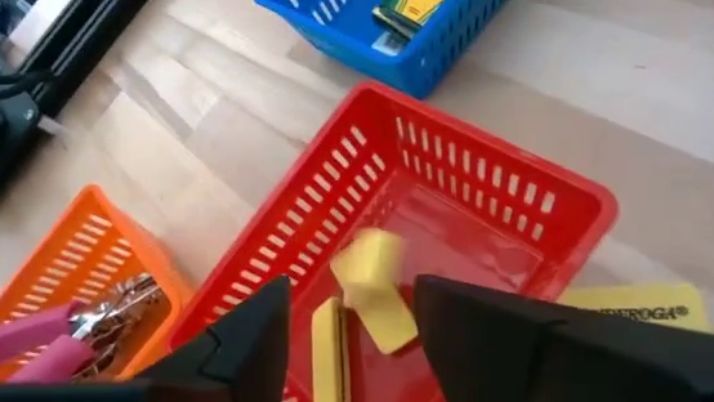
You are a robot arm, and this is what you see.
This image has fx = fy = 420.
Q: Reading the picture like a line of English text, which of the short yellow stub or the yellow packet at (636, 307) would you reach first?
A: The short yellow stub
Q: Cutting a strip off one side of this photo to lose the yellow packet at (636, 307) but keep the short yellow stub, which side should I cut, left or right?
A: Right
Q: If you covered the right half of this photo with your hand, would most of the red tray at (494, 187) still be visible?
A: No
